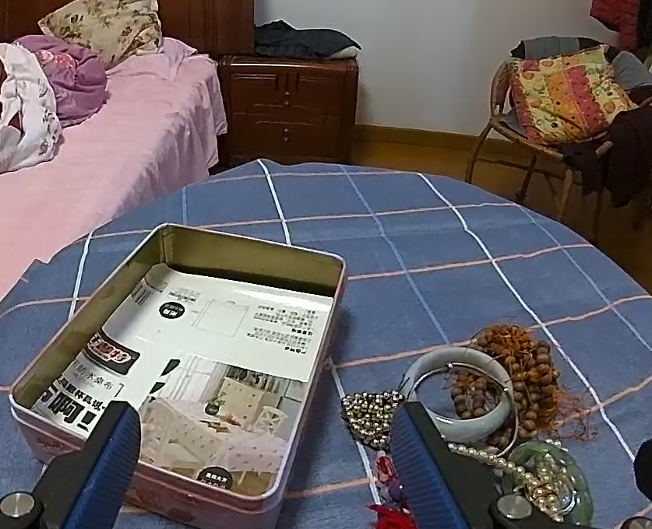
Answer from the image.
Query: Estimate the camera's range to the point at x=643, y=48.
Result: about 154.1 cm
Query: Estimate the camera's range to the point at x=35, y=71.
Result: about 97.7 cm
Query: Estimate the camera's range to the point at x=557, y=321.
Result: about 36.6 cm
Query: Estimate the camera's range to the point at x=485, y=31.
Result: about 199.1 cm
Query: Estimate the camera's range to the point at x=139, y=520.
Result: about 20.2 cm
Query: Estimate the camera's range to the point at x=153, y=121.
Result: about 112.3 cm
